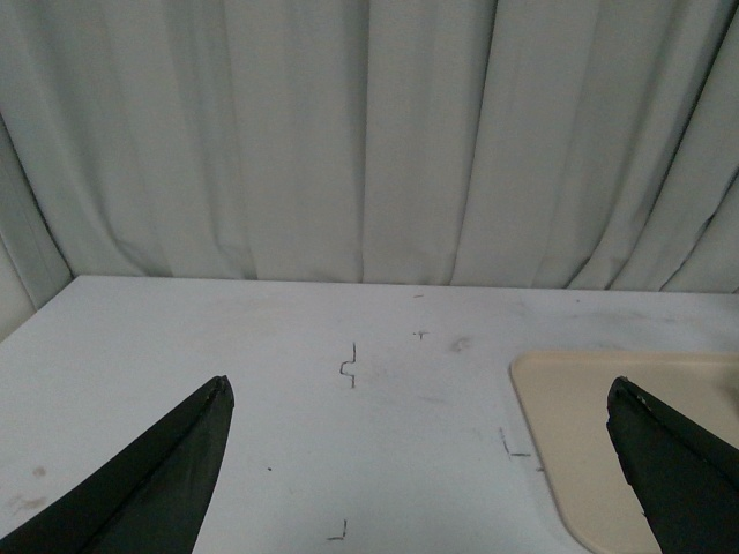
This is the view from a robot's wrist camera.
What's nearer the camera in this picture, point <38, 395> or point <426, 307>? Reply in plain English.
Point <38, 395>, by the look of it.
Where along the depth axis is point <69, 100>, counting from the camera? Reply in plain English.
About 47.7 cm from the camera.
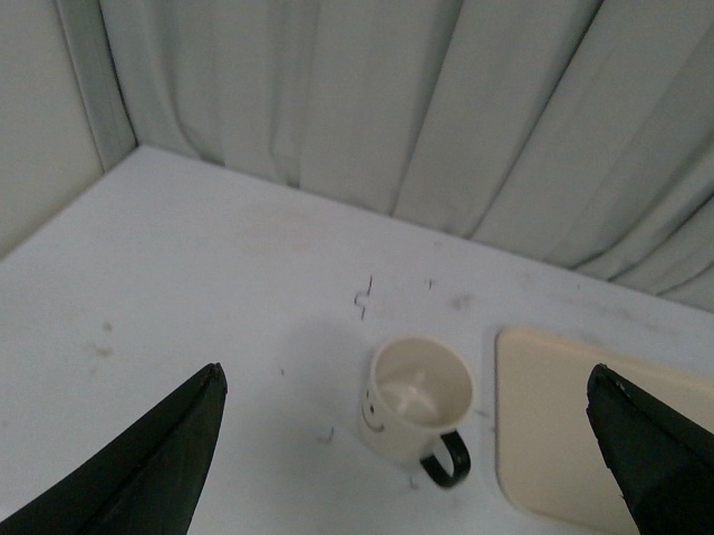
What's nearer the camera in this picture, point <529, 135> or point <172, 450>? Reply in plain English.
Point <172, 450>, by the look of it.
Where along the depth axis is point <378, 240>, counting from the camera? Reply in plain English.
About 60.9 cm from the camera.
